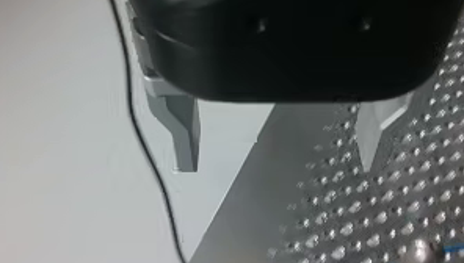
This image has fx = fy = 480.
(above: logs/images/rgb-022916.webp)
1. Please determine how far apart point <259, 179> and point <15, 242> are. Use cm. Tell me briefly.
roughly 18.2 cm
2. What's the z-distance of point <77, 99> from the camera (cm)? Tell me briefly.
42.3 cm or so.
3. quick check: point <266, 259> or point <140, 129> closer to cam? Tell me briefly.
The nearer one is point <266, 259>.
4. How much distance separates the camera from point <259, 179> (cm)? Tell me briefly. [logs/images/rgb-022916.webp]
Maybe 37.0 cm.
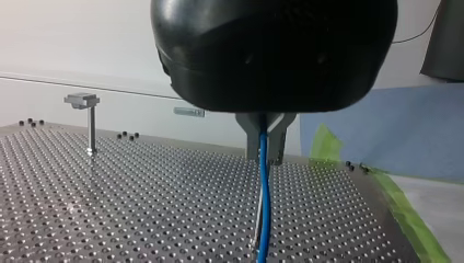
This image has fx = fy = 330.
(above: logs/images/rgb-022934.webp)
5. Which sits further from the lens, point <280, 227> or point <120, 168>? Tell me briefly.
Farther: point <120, 168>
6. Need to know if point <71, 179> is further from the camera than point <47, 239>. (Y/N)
Y
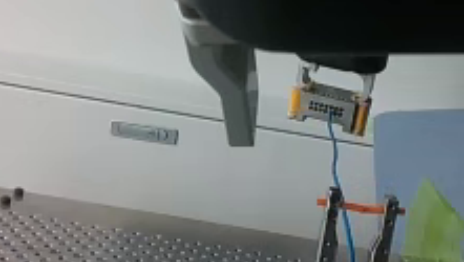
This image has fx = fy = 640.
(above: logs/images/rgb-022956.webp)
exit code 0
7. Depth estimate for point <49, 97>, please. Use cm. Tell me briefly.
116.6 cm, roughly.
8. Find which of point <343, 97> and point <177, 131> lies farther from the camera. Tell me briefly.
I think point <177, 131>.
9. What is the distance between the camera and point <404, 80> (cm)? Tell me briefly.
Point <404, 80> sits about 124.2 cm away.
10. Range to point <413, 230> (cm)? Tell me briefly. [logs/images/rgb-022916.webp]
It's about 34.7 cm away.
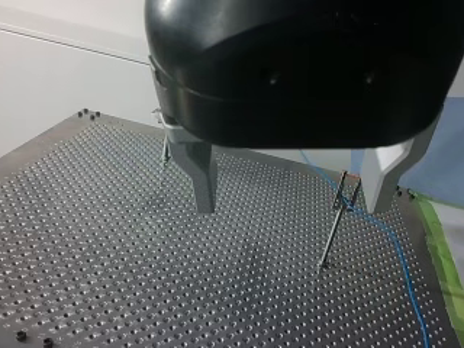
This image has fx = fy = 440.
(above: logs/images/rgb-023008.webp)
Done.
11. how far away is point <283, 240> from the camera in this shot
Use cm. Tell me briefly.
The depth is 74.3 cm.
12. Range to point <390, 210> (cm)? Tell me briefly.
I'd say 92.2 cm.
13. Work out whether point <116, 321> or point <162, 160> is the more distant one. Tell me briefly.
Farther: point <162, 160>
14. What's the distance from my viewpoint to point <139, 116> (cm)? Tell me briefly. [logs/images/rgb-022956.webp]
The camera is 115.1 cm from point <139, 116>.
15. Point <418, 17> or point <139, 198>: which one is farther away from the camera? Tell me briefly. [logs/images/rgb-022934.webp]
Point <418, 17> is further away.
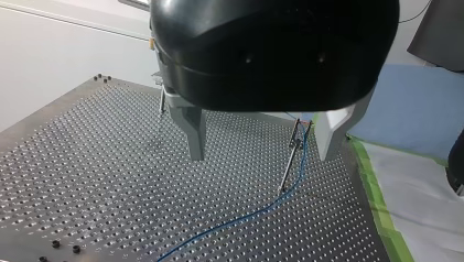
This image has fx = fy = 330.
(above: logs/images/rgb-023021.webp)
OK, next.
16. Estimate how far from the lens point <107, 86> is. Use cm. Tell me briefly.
That's 100.5 cm.
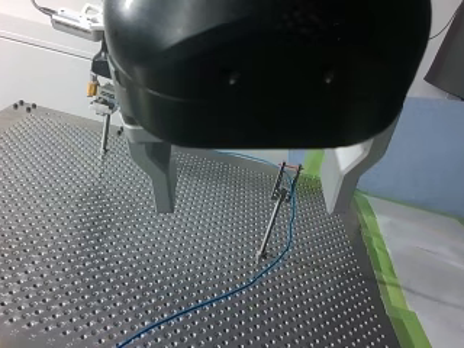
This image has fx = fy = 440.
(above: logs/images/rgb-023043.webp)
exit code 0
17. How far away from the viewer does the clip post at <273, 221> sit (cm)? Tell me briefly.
Maybe 69.5 cm.
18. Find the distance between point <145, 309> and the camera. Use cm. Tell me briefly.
It's about 54.1 cm away.
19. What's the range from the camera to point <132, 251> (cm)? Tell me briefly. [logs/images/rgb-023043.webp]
Approximately 63.9 cm.
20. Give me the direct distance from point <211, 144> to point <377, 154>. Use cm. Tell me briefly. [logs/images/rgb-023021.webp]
Looks like 50.8 cm.
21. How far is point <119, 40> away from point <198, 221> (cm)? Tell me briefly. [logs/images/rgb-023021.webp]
Roughly 114.0 cm.
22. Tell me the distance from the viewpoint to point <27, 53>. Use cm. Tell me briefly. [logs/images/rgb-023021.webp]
152.8 cm or so.
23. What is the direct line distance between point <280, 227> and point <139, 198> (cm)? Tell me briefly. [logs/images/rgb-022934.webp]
Estimated: 20.7 cm.
